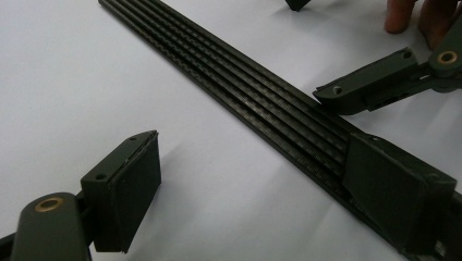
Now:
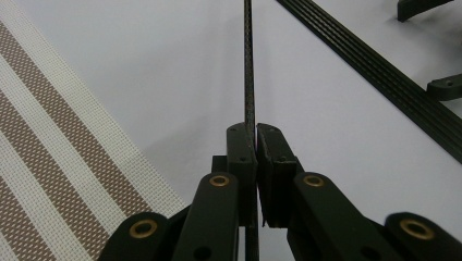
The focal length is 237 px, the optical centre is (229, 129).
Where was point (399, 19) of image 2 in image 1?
[292, 7]
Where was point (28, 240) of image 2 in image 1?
out of view
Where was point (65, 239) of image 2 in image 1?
out of view
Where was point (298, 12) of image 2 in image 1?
[140, 19]
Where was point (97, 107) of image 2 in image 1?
out of view
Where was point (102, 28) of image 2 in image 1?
out of view
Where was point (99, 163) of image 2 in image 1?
out of view
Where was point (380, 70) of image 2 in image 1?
[251, 81]
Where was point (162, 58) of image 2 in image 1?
out of view
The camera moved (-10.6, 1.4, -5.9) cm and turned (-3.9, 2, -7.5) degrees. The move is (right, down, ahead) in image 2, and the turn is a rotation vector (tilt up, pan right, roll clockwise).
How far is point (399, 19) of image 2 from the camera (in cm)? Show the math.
Same point in image 1: (292, 7)
Lens distortion: small
Without the rotation = (292, 7) rotated by (3.9, -2, 7.5) degrees = (302, -4)
Parallax in x = 302 - 399 = -97 px
Pixels from centre = 302 - 229 = 73 px
Depth = (focal length · move right - pixels from centre · move ahead) / parallax = (237 · (-10.6) - 73 · (-5.9)) / (-97) = (-2512.2 - (-430.7)) / (-97) = -2081.5 / (-97) = 21.5 cm
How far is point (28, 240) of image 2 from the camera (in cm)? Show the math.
Same point in image 1: out of view, so can't triangulate
Depth by eye ≈ 11.1 cm
